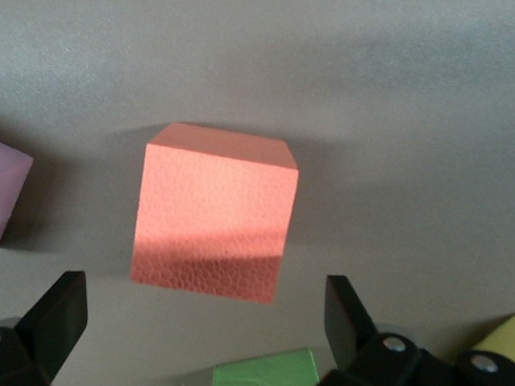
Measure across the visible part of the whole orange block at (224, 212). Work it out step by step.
Real size ≈ 6.0 cm
Opposite edges: (138, 199), (288, 223)
Apparent size = √((288 − 138)² + (223 − 199)²) = 152 px
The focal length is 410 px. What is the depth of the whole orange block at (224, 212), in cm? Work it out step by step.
Distance from the camera = focal length × real size ÷ apparent size = 410 × 6.0 ÷ 152 = 16.2 cm
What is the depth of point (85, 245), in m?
0.228
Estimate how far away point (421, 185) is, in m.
0.220
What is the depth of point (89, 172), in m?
0.220
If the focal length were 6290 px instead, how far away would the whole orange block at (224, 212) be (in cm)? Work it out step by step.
Distance from the camera = focal length × real size ÷ apparent size = 6290 × 6.0 ÷ 152 = 248.3 cm
